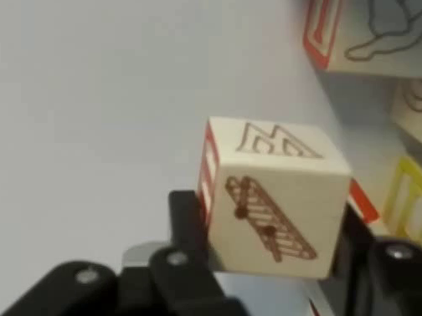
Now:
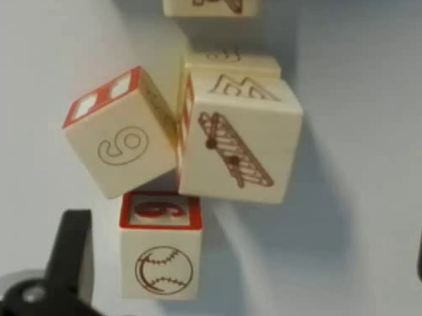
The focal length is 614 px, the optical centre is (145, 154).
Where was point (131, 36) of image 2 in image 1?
[348, 149]
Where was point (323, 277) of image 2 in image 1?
out of view
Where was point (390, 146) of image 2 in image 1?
out of view
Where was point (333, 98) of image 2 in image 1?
out of view
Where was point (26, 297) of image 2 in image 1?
on the gripper
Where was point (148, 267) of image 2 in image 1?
out of view
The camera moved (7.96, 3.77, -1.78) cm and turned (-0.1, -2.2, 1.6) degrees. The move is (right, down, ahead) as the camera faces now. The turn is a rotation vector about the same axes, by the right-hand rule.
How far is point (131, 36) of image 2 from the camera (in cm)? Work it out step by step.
In image 1: (348, 149)
Lens distortion: small
With the camera's turn undone = (348, 149) rotated by (0.1, 2.2, -1.6) degrees = (374, 142)
Shift in x = 374 − 131 = 243 px
Pixels from centre = 374 − 145 = 229 px
Depth = (focal length × move right − pixels from centre × move ahead) / shift = (614 × 7.96 − 229 × (-1.78)) / 243 = (4887.44 − (-407.62)) / 243 = 5295.06 / 243 = 21.8 cm
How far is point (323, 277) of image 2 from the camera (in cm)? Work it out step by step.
In image 1: out of view, so can't triangulate
Depth ≈ 25.9 cm
